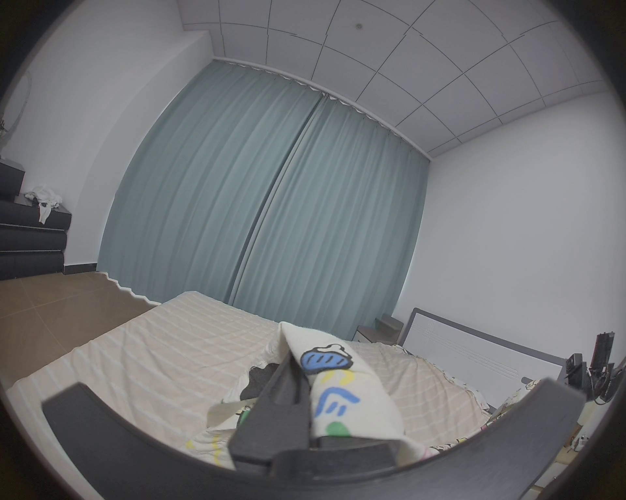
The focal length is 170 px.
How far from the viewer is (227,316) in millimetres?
972

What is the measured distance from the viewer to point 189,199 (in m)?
1.284

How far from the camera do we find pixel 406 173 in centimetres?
184.8

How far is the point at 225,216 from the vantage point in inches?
53.64

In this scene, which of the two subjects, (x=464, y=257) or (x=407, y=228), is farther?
(x=407, y=228)

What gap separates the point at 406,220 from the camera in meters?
1.834

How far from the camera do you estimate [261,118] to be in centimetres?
141.6

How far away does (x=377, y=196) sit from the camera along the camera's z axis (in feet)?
5.670

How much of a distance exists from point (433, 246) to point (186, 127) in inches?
114.11

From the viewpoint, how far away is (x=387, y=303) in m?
1.791

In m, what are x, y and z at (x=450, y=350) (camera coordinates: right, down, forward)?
(1.094, 0.791, 0.968)

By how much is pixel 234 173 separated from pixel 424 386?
2.139 meters

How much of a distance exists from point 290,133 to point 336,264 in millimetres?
1404

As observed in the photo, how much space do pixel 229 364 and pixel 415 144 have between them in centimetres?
292.4

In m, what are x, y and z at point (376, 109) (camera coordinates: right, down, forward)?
(0.790, -1.730, 1.608)

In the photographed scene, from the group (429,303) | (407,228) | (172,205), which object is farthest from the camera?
(407,228)

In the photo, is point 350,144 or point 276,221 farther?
point 350,144

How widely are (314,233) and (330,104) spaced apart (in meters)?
1.589

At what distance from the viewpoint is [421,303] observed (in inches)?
58.27

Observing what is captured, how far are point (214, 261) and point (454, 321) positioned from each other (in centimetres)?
210.4

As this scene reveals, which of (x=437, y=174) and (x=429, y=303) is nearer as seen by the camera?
(x=429, y=303)

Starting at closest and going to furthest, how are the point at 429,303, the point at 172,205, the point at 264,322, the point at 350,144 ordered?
the point at 264,322, the point at 172,205, the point at 429,303, the point at 350,144

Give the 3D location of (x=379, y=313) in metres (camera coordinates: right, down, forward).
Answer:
(0.785, 0.735, 1.812)
